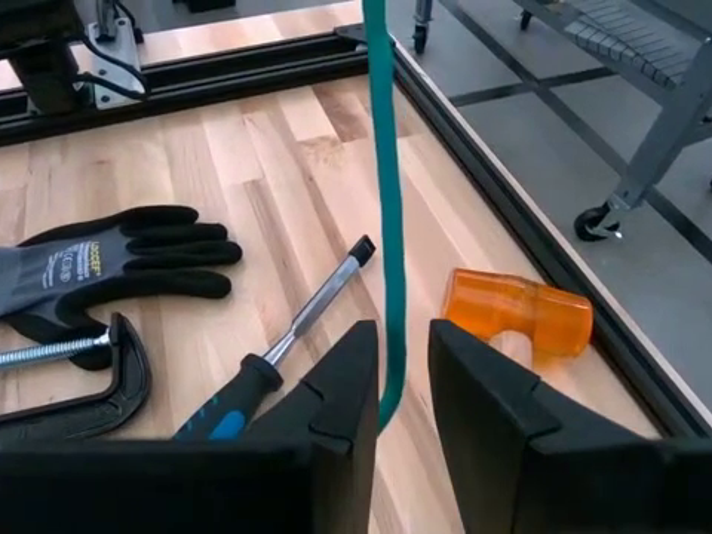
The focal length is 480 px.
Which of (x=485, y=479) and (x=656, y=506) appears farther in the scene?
(x=485, y=479)

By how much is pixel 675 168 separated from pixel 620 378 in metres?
1.670

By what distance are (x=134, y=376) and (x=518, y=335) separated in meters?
0.263

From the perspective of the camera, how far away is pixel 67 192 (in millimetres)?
453

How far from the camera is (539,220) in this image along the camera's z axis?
41.5 cm

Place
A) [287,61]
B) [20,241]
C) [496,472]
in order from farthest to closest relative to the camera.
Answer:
1. [287,61]
2. [20,241]
3. [496,472]

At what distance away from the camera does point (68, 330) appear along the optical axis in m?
0.346

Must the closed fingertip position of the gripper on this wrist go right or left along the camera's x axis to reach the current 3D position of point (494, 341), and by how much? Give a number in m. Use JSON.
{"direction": "right", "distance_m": 0.085}

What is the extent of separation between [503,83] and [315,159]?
1.726m

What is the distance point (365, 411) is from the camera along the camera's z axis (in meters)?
0.068

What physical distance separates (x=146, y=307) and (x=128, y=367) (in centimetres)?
5.8

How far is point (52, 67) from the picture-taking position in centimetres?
45.9

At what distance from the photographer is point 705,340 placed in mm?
1256

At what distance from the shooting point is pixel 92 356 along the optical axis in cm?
34.0

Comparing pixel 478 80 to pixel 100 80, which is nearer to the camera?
pixel 100 80

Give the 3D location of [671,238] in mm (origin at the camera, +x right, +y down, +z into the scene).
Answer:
(968, -89, 1470)

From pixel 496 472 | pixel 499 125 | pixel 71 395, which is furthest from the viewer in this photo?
pixel 499 125

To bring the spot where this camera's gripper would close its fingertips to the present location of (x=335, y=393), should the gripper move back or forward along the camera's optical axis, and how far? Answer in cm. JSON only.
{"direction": "back", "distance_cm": 4.0}

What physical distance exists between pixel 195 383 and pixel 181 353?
2.7cm

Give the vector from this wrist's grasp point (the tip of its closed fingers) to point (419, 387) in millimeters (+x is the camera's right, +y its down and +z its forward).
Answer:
(34, 68, 231)

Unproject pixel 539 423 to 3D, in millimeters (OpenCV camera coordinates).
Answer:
(24, 20, 62)

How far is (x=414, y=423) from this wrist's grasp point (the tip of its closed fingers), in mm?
234

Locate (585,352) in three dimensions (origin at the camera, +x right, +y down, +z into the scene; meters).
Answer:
(0.171, 0.064, 0.359)

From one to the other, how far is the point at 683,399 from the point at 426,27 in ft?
6.729

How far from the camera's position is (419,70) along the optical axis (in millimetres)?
572

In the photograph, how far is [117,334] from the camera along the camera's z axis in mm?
340

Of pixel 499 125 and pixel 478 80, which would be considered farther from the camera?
pixel 478 80
